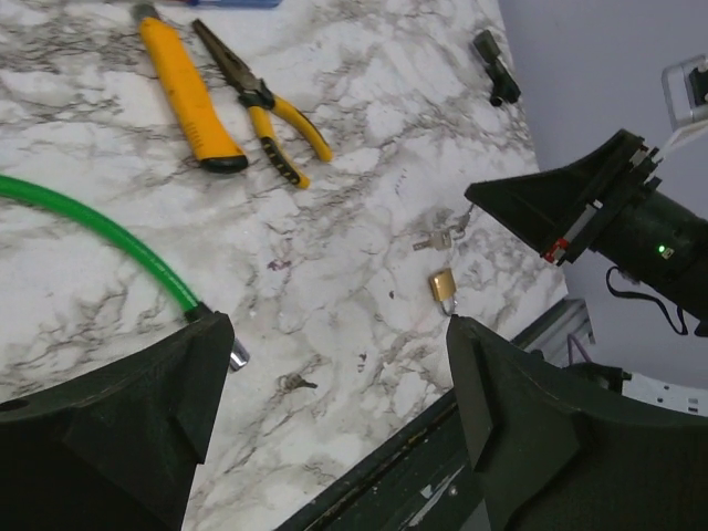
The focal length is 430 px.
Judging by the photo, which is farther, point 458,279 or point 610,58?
point 610,58

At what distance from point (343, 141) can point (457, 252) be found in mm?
220

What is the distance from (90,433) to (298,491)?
34.6 cm

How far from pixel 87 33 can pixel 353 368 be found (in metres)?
0.349

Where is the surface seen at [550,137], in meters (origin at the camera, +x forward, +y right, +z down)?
(0.774, 0.346, -0.239)

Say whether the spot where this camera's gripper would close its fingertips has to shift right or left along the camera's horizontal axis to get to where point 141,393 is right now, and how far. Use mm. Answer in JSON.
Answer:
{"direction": "left", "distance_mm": 37}

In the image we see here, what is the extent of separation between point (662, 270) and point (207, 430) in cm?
30.2

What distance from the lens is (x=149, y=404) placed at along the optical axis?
9.1 centimetres

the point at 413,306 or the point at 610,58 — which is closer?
the point at 413,306

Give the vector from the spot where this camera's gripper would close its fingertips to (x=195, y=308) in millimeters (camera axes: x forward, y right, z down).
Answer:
(169, -113, 9)

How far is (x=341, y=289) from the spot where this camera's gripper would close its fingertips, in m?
0.285

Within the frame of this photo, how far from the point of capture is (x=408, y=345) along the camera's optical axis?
0.491m

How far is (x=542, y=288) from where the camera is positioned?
28.75 inches

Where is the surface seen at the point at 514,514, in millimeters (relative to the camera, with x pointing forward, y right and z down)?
(88, 32, 50)

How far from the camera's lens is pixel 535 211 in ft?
1.098

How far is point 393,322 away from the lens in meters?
0.478

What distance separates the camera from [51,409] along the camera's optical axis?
69 millimetres

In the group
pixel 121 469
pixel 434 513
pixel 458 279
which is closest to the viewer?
pixel 121 469

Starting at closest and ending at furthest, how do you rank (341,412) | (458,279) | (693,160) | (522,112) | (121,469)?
(121,469)
(341,412)
(458,279)
(693,160)
(522,112)

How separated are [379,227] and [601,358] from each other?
602 mm

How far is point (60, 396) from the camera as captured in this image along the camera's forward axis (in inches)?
3.06

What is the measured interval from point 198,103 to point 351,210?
18.1 centimetres

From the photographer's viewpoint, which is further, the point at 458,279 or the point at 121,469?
the point at 458,279

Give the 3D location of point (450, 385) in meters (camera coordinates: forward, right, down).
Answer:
(0.535, 0.115, 0.141)

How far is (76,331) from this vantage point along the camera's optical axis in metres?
0.279

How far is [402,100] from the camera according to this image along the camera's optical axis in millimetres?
534

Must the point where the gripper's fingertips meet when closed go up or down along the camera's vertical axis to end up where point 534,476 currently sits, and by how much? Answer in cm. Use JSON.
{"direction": "down", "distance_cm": 1.8}
